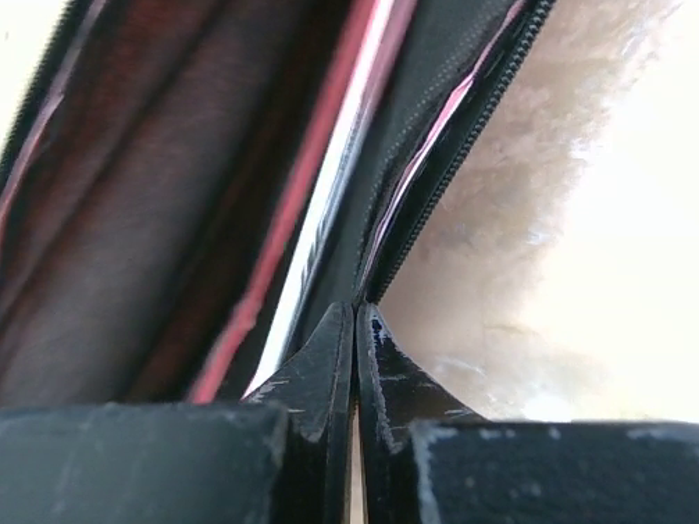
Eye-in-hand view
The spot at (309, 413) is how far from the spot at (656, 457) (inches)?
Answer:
2.0 in.
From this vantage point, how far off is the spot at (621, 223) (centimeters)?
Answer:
24.4 cm.
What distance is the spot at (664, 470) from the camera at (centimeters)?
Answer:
3.1 cm.
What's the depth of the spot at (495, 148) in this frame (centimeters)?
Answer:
26.7 cm.
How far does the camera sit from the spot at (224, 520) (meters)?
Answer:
0.030 m.
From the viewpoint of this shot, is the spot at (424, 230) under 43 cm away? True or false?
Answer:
True.
